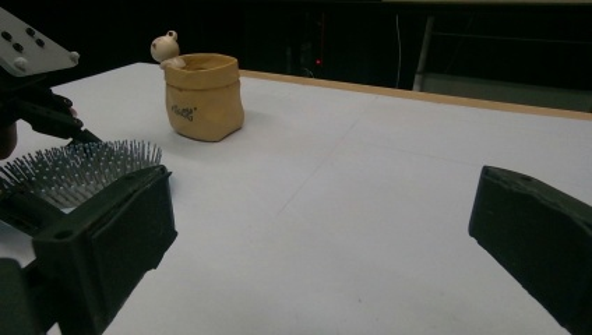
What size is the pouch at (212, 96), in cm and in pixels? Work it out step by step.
True span ≈ 7.9 cm
Opposite edges: (165, 102), (238, 93)
Span in pixels = sqrt((238 - 165)^2 + (102 - 93)^2) = 74 px
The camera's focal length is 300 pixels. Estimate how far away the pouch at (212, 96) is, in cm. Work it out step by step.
Distance = focal length * true span / span in pixels = 300 * 7.9 / 74 = 32.0 cm
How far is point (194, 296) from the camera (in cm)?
17.1
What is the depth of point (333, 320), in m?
0.158
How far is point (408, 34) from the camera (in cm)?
156.2
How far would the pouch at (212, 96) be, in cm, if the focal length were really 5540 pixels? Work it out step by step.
Distance = focal length * true span / span in pixels = 5540 * 7.9 / 74 = 591.4 cm
